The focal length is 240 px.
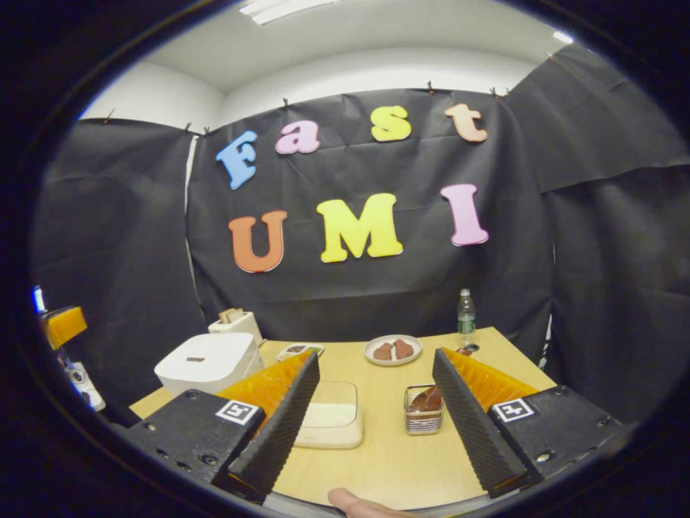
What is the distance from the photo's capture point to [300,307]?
1028 mm

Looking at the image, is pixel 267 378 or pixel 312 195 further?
pixel 312 195

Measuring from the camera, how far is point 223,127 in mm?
1072

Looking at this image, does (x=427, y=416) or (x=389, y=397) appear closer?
(x=427, y=416)

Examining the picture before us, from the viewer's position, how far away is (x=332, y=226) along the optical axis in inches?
40.45

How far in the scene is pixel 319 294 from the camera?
1.020 m

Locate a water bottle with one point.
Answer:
(464, 316)

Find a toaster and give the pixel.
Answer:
(236,325)

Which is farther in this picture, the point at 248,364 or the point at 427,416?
the point at 248,364

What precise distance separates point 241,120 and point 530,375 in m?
1.868

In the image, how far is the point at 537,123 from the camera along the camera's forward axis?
62.0 centimetres

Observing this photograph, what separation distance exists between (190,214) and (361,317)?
43.52 inches

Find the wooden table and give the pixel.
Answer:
[378,463]

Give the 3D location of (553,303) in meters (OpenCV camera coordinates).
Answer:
(1.012, 0.250, 0.760)

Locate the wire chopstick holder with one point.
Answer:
[423,417]

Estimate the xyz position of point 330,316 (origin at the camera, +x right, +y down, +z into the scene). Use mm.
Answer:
(-67, 292, 1015)

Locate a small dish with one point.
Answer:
[297, 350]

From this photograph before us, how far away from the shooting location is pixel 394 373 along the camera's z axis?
24.00 inches

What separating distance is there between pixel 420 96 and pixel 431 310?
1.291 meters

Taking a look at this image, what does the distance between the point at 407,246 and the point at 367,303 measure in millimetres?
330

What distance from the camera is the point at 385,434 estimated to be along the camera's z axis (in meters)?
0.336

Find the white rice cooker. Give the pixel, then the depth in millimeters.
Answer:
(210, 363), 400 millimeters

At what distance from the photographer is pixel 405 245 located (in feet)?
3.188
